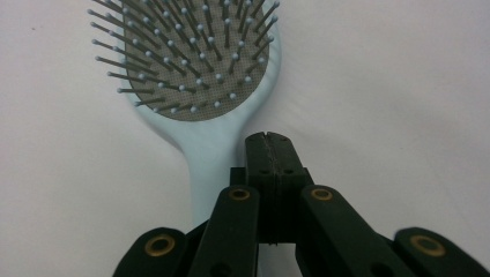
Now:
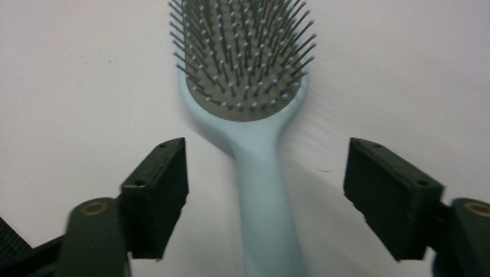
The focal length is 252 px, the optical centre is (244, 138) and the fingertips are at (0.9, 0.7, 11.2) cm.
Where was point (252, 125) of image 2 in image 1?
[204, 124]
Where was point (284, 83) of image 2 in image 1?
[243, 70]
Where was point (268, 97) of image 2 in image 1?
[223, 89]
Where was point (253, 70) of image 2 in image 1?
[205, 57]
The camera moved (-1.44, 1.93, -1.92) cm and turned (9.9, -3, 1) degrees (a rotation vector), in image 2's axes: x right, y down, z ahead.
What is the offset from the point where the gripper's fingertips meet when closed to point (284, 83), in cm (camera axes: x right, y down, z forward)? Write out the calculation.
Same point in image 1: (243, 70)
Lens distortion: small
With the camera's turn undone = (243, 70) rotated by (-9.9, 3, -1) degrees = (255, 115)
Parallax in y = 115 − 83 = 32 px
Pixels from centre = 115 − 138 = -23 px
Depth = (focal length × move down − pixels from centre × move ahead) ÷ parallax = (252 × 1.93 − (-23) × (-1.92)) ÷ 32 = (486.36 − 44.16) ÷ 32 = 442.2 ÷ 32 = 13.8 cm
Right of the camera = (x − centre x) × depth ÷ focal length = (284 − 244) × 13.8 ÷ 252 = 2.2 cm
Down from the camera = (y − centre y) × depth ÷ focal length = (83 − 138) × 13.8 ÷ 252 = -3.0 cm
From the fingertips = (right, down, depth) − fingertips = (2.2, -3.0, 13.8) − (0.9, 0.7, 11.2) = (1.3, -3.7, 2.6) cm
Between the fingers? no
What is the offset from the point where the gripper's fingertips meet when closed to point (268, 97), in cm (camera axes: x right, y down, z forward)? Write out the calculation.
Same point in image 1: (223, 89)
Lens distortion: small
With the camera's turn undone = (223, 89) rotated by (-9.9, 3, -1) degrees = (236, 133)
Parallax in y = 133 − 97 = 36 px
Pixels from centre = 133 − 138 = -5 px
Depth = (focal length × move down − pixels from centre × move ahead) ÷ parallax = (252 × 1.93 − (-5) × (-1.92)) ÷ 36 = (486.36 − 9.6) ÷ 36 = 476.76 ÷ 36 = 13.2 cm
Right of the camera = (x − centre x) × depth ÷ focal length = (268 − 244) × 13.2 ÷ 252 = 1.3 cm
Down from the camera = (y − centre y) × depth ÷ focal length = (97 − 138) × 13.2 ÷ 252 = -2.1 cm
From the fingertips = (right, down, depth) − fingertips = (1.3, -2.1, 13.2) − (0.9, 0.7, 11.2) = (0.4, -2.8, 2.0) cm
Between the fingers? no
